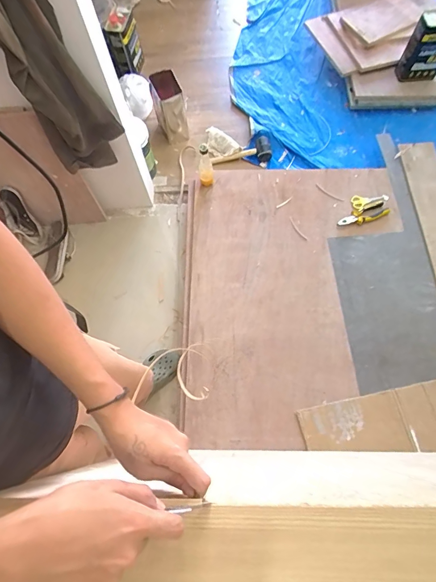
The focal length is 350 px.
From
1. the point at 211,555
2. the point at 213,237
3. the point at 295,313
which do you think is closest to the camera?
the point at 211,555

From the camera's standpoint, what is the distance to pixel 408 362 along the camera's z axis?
108.2 centimetres

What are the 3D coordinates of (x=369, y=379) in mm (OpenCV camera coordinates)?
(478, 280, 1115)

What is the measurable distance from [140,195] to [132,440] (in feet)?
3.938

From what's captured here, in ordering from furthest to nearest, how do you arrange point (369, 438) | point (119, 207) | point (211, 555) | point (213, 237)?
point (119, 207) → point (213, 237) → point (369, 438) → point (211, 555)

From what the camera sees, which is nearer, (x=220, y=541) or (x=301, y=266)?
(x=220, y=541)

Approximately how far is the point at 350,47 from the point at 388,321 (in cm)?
121.7

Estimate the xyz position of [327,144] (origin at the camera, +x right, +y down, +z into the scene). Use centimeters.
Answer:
(47.4, -63.7, 153.4)

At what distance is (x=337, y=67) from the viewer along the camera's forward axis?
1.597 m

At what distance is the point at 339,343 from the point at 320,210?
1.658ft

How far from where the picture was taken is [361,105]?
5.127 ft

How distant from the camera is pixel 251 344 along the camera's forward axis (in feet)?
3.833

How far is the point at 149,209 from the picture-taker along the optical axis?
147.2 centimetres

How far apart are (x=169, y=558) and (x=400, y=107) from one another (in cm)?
184.6

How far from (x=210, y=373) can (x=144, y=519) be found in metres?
0.854

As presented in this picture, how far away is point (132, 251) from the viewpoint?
146.0 cm

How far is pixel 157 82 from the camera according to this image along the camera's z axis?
1461 millimetres

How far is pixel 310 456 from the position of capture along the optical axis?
3.346 feet

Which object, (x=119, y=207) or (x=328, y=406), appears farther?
(x=119, y=207)

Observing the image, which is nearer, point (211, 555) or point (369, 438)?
point (211, 555)

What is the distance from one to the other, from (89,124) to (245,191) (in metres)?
0.607

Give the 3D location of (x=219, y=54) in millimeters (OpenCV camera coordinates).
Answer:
(8, -1158, 1729)

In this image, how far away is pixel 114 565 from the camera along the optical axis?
27.3cm
